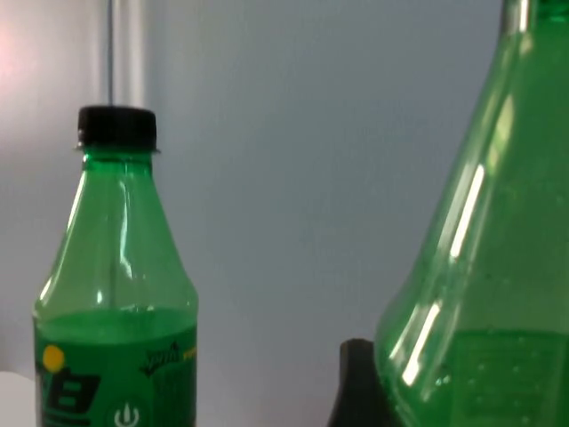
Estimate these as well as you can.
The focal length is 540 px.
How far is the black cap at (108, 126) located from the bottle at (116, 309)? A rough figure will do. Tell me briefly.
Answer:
Just about 3 in.
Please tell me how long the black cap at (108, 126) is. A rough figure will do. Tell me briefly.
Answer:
Estimated 1 in.
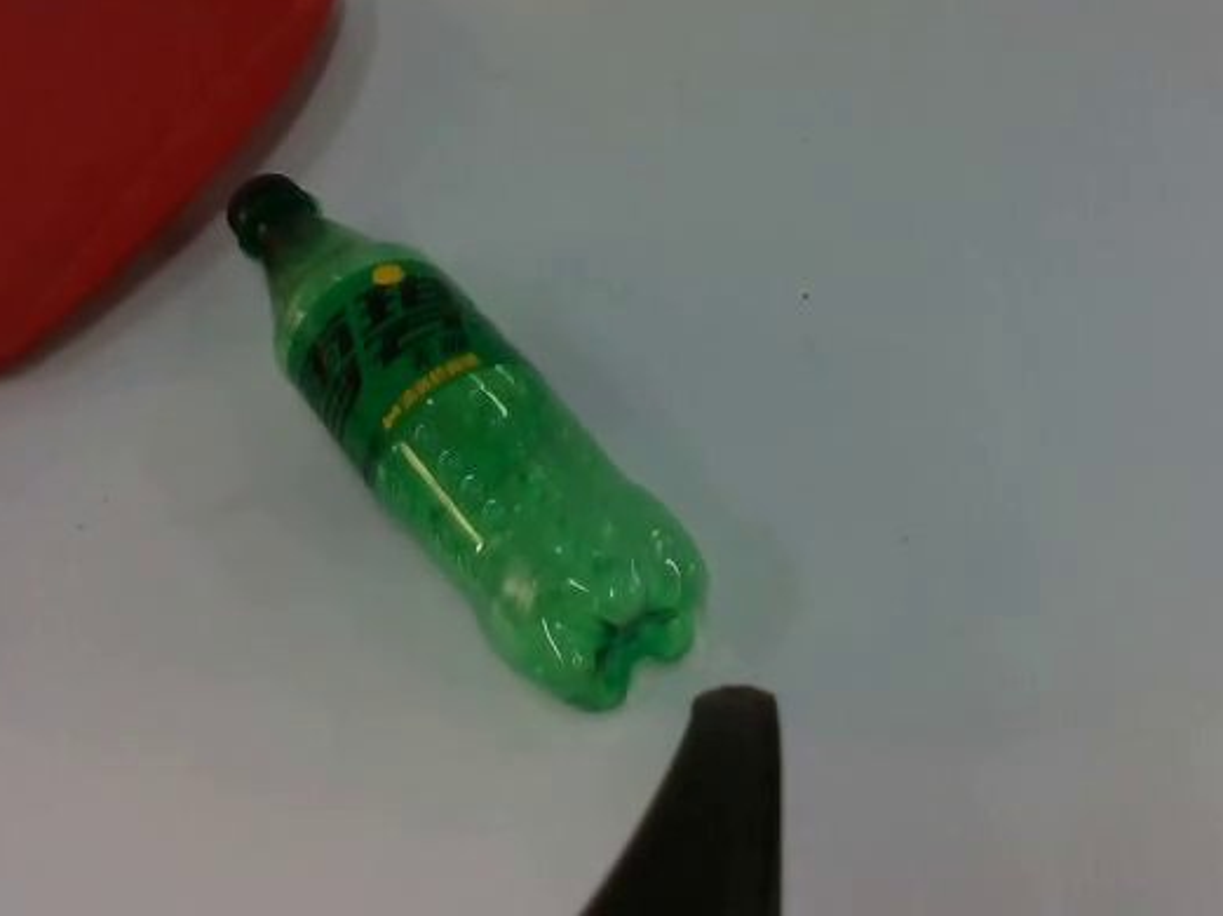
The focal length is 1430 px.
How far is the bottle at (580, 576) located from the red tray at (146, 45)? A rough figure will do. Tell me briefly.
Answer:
Just about 15 in.
